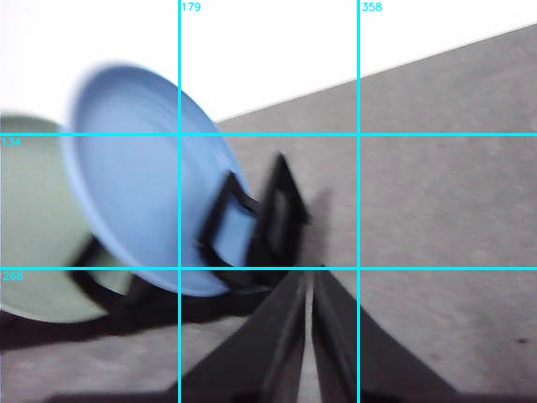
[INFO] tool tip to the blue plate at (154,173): 264 mm
